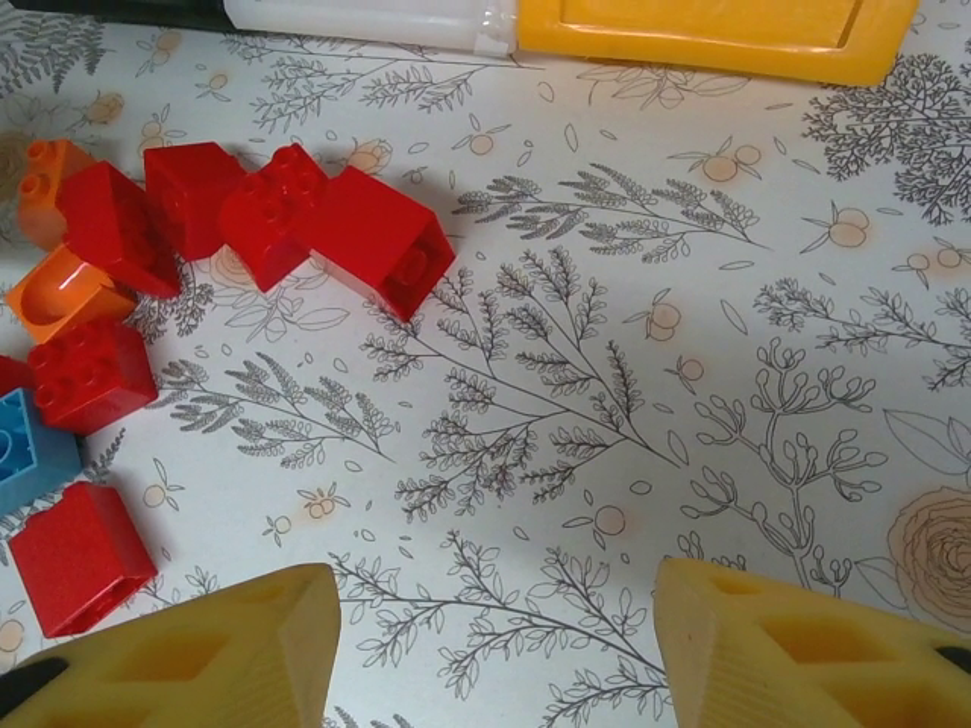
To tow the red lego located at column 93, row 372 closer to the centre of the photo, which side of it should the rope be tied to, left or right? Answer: right
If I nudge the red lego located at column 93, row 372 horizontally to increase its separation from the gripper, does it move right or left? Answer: left
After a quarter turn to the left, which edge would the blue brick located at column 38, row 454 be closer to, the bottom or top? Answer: bottom
